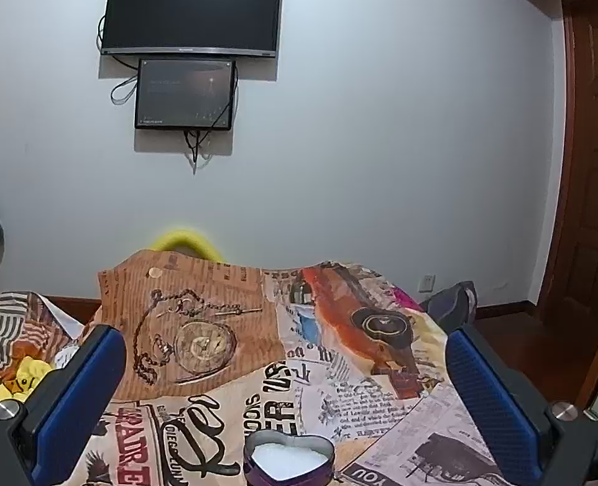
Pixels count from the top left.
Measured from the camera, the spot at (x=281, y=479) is 1.1 feet away.
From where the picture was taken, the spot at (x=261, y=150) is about 5.2 feet away.
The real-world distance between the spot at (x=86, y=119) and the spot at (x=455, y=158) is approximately 5.7 feet.
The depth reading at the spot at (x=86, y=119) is 4.5 feet.
